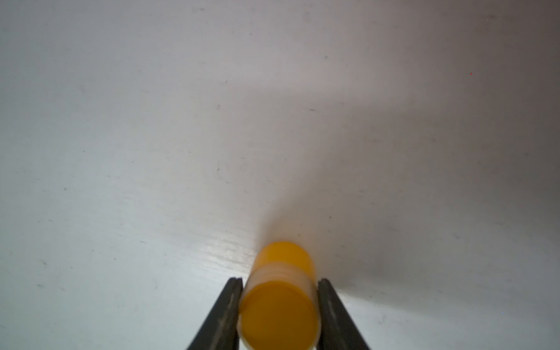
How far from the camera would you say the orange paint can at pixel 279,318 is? It's about 75 mm away.
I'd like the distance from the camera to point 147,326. Roughly 128 mm.
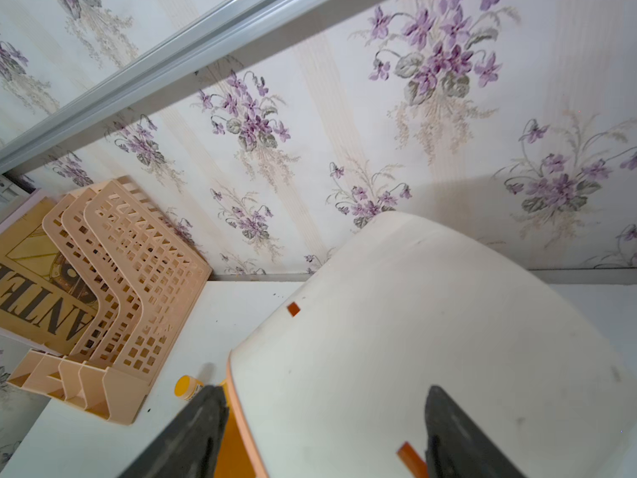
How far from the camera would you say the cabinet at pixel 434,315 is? It's about 156 mm away.
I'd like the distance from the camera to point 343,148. Roughly 360 mm.
